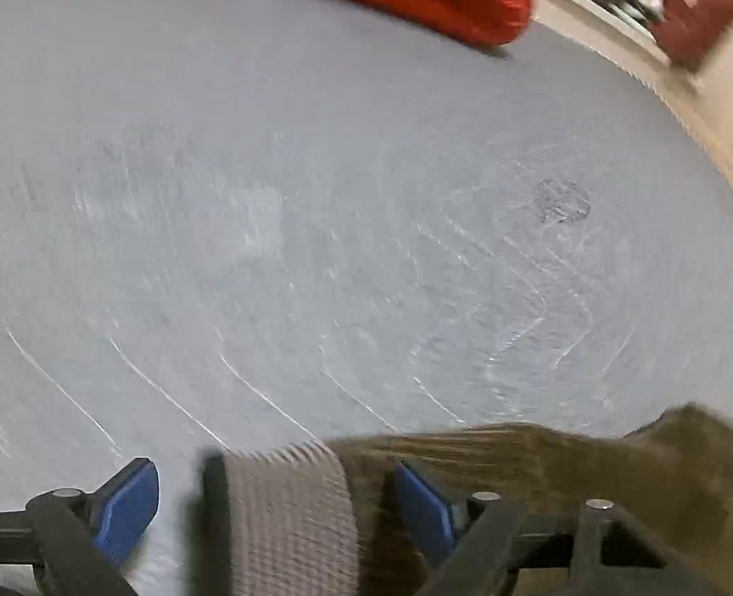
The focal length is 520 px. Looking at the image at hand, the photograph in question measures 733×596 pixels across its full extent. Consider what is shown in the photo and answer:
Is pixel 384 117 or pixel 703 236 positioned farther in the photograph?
pixel 703 236

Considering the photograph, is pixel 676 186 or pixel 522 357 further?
pixel 676 186

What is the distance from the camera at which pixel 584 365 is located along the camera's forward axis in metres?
0.379

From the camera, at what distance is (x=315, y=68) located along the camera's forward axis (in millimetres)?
531

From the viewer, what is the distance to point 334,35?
625mm

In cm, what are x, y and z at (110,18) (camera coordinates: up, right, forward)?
(32.3, -26.9, 47.4)

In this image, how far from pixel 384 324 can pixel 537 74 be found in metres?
0.787

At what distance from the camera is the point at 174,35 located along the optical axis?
0.485 m

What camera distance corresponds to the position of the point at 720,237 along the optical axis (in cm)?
79.0

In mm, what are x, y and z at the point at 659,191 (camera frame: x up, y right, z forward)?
(182, 490, 755)

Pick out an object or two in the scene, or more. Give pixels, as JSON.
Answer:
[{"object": "waistband", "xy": [290, 529]}, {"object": "olive cloth", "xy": [643, 492]}]

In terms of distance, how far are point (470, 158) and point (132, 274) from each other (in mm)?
367

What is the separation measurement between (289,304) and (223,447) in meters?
0.100

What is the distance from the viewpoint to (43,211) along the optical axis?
0.889 ft

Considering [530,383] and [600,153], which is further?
[600,153]

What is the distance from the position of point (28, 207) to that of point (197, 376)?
0.157 meters

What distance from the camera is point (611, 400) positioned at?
1.199 ft

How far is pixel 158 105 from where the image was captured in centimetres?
38.6
